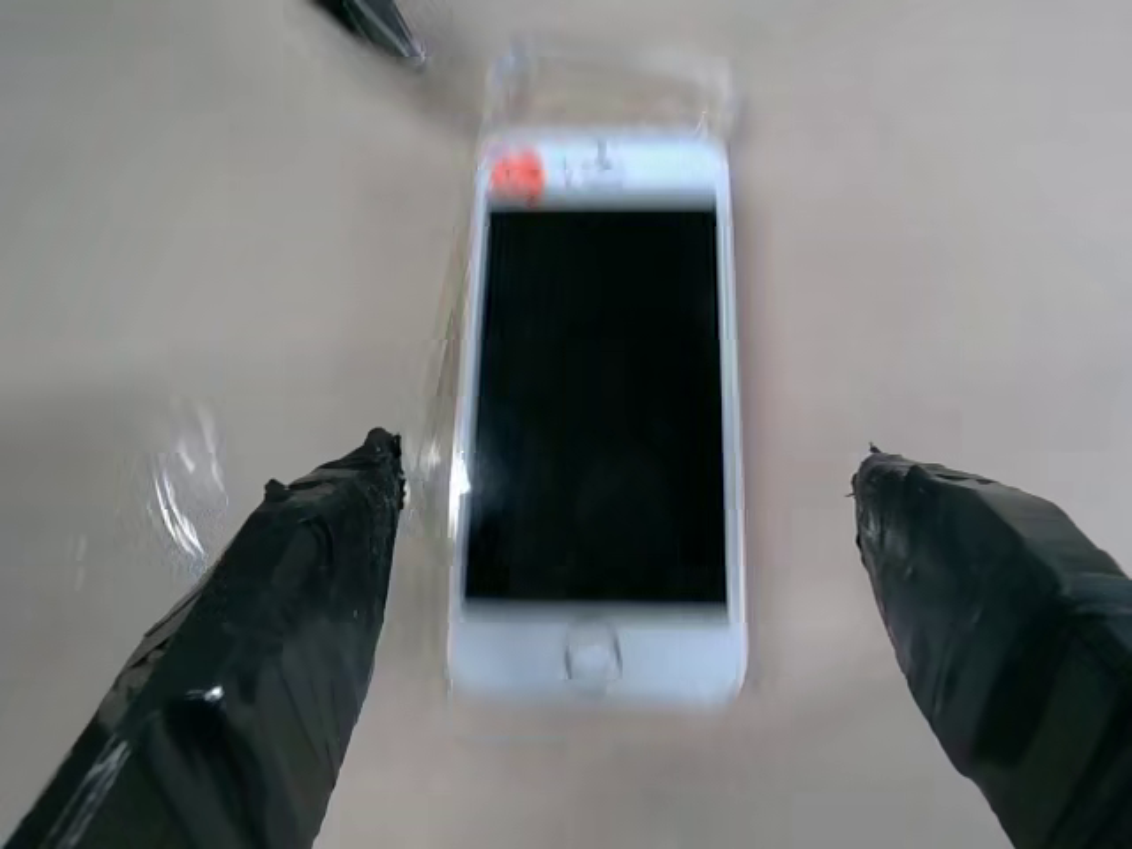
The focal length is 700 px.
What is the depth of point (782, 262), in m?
0.149
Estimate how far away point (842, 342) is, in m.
0.144
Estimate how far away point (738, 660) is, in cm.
12.9
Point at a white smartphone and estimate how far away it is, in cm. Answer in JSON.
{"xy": [598, 565], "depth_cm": 13.4}
